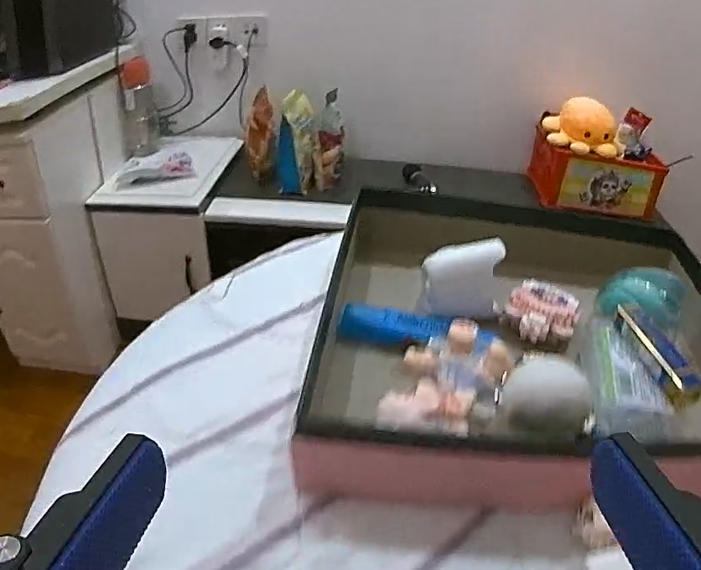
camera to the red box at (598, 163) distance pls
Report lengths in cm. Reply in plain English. In camera coordinates, the red box at (598, 163) has a depth of 111 centimeters.
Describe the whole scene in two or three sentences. A large open box with pink sides and a dark rim sits on a round table and holds a mix of small objects, including a baby doll and a blue tube-shaped item. Behind it, a low counter against a pale wall holds colourful bags and a red container with an orange octopus plush on top. Parts of a gripper show at the bottom corners.
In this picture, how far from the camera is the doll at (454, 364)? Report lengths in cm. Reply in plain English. The picture puts the doll at (454, 364) at a depth of 24 centimeters.
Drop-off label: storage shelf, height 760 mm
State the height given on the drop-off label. The label gives a height of 760 mm.
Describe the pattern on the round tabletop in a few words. White marble look with greyish streaks
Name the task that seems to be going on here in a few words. Sorting or picking up small items
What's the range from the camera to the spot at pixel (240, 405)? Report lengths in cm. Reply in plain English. The picture puts the spot at pixel (240, 405) at a depth of 29 centimeters.
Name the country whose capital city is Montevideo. Montevideo is the capital of Uruguay.
